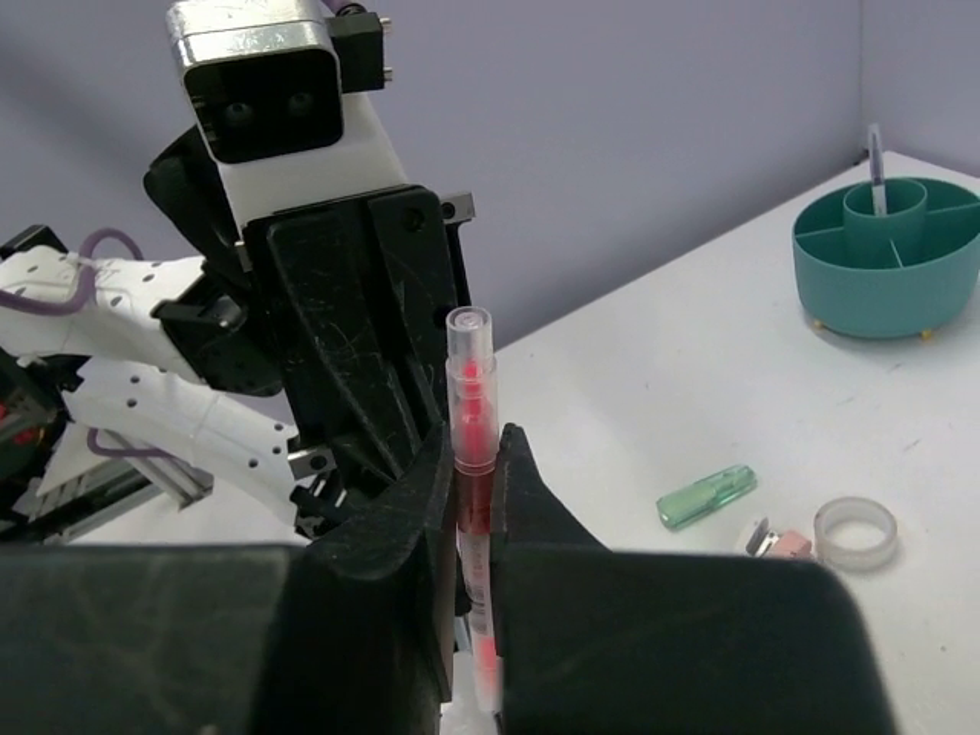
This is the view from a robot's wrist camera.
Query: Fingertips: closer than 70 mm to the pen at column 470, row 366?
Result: Yes
